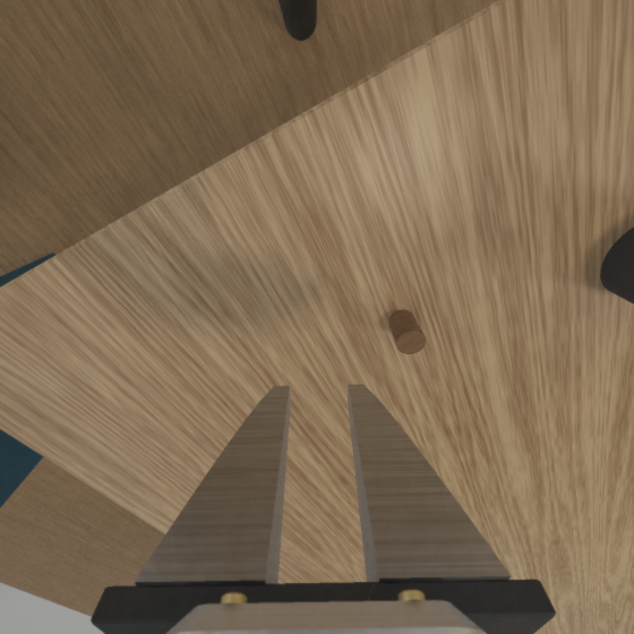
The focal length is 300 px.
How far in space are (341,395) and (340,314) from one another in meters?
0.084

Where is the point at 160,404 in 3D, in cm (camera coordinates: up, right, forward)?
(-7.9, -14.1, 26.8)

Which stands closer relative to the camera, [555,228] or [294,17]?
[555,228]

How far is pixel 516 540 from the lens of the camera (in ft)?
1.349

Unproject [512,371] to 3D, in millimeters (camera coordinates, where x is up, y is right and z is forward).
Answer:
(-46, 164, 250)

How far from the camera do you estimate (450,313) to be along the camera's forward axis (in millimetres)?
220

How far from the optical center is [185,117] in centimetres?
94.1

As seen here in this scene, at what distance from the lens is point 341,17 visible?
0.823 m

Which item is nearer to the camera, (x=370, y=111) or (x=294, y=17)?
(x=370, y=111)

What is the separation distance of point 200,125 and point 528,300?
108.4 centimetres

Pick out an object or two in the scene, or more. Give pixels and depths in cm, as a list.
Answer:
- cylinder (407,332): 19.5 cm

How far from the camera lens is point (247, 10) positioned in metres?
0.816

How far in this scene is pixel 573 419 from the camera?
11.08 inches

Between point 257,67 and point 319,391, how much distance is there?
1.025 m

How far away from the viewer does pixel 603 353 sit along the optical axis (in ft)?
0.789

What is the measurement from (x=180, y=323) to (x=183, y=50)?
1.037 meters

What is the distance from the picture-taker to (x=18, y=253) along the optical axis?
46.02 inches

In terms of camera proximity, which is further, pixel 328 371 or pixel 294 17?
pixel 294 17
